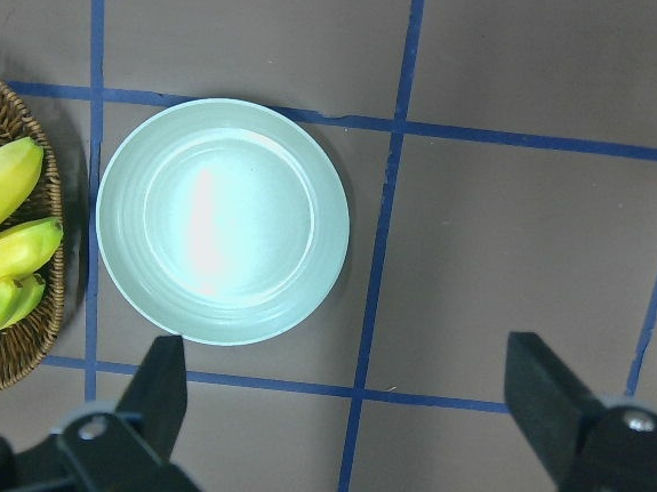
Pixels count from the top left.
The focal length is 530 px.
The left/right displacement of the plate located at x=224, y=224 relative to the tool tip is 84 millimetres to the left.
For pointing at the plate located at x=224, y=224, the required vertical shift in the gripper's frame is down.
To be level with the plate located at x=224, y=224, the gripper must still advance 274 millimetres.
